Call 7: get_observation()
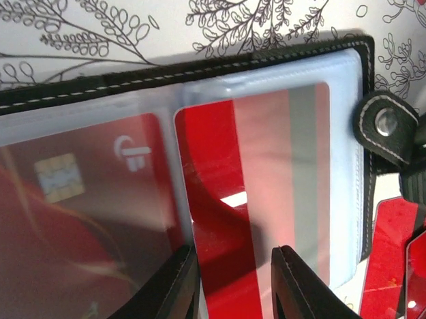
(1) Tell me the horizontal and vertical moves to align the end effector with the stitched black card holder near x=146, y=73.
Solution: 25 mm to the left, 58 mm up
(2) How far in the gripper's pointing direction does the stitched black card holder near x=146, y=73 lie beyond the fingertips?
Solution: 9 mm
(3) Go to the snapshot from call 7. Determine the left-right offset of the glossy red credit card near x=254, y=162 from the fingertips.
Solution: 5 mm to the right
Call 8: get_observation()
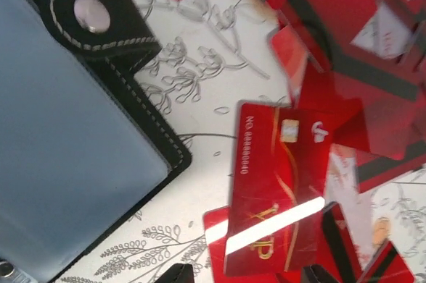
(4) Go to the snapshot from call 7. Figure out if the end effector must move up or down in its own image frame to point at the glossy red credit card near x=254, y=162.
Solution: Up
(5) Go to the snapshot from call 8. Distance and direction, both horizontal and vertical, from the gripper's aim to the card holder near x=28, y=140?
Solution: 73 mm to the left, 36 mm up
